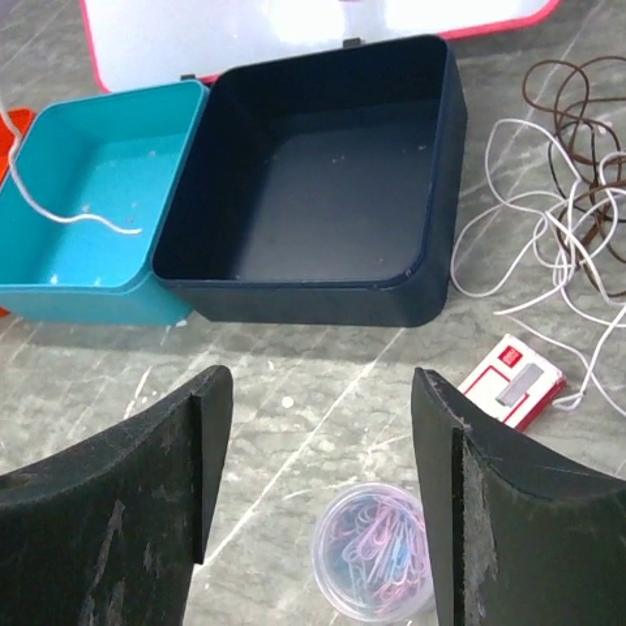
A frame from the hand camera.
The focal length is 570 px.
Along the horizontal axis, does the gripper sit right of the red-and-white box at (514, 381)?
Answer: No
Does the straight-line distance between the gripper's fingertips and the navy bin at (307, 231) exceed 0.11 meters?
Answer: Yes
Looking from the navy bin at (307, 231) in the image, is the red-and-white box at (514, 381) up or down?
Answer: Down
